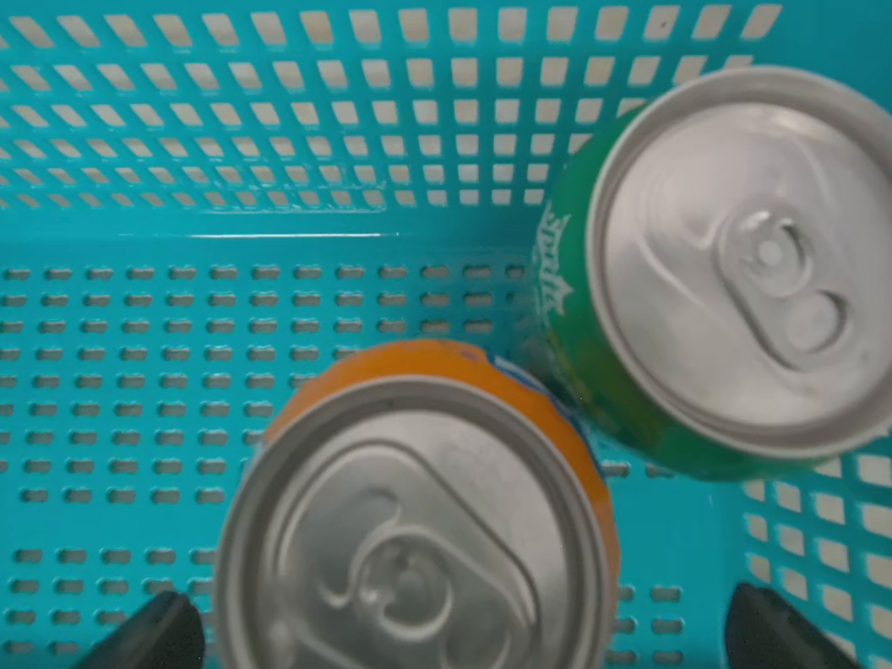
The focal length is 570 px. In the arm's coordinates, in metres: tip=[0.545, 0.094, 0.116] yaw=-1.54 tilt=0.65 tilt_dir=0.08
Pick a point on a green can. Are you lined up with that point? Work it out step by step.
Green can: pixel (754, 263)
Where the gripper would land if lowered straight down: (469, 601)
Offset right in the picture ≈ 0.044 m
Offset up in the picture ≈ 0.050 m
Picture right, in the arm's axes = (cos(yaw), sin(yaw)) = (cos(-1.54), sin(-1.54)) = (0.031, -1.000)
Picture up, in the arm's axes = (-sin(yaw), cos(yaw)) = (1.000, 0.031)
Move = offset right × picture right + offset up × picture up = 0.044 × (0.031, -1.000) + 0.050 × (1.000, 0.031) = (0.051, -0.042) m
Goal = tip + move = (0.545, 0.094) + (0.051, -0.042) = (0.596, 0.052) m
Length of the move = √(0.051² + (-0.042)²) = 0.066 m
Lined up (within 0.02 m)? 0.066 ≥ 0.02, so no
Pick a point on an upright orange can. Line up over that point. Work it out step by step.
Upright orange can: pixel (412, 553)
Where the gripper would land if lowered straight down: (469, 601)
Offset right in the picture ≈ -0.008 m
Offset up in the picture ≈ 0.011 m
Picture right, in the arm's axes = (cos(yaw), sin(yaw)) = (cos(-1.54), sin(-1.54)) = (0.031, -1.000)
Picture up, in the arm's axes = (-sin(yaw), cos(yaw)) = (1.000, 0.031)
Move = offset right × picture right + offset up × picture up = -0.008 × (0.031, -1.000) + 0.011 × (1.000, 0.031) = (0.011, 0.008) m
Goal = tip + move = (0.545, 0.094) + (0.011, 0.008) = (0.556, 0.102) m
Length of the move = √(0.011² + 0.008²) = 0.014 m
Lined up before the move (within 0.02 m)? 0.014 < 0.02, so yes
